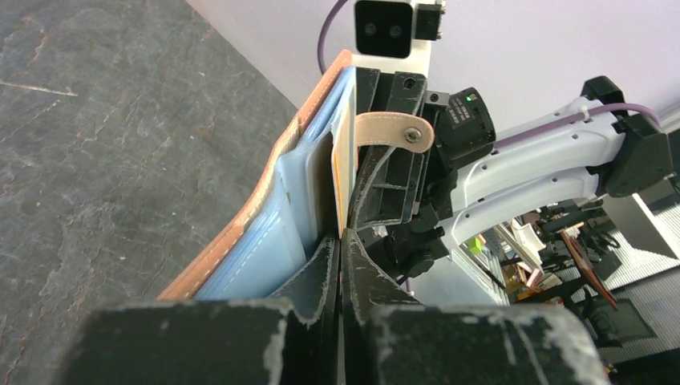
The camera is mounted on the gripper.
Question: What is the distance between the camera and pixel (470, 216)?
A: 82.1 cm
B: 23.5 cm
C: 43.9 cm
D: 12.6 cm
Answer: C: 43.9 cm

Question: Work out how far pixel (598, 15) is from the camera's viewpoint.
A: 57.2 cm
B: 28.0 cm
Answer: A: 57.2 cm

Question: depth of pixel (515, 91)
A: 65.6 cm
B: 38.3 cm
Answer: A: 65.6 cm

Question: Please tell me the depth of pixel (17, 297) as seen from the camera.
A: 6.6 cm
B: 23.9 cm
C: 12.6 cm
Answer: B: 23.9 cm

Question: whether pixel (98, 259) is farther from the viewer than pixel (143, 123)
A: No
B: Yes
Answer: A: No

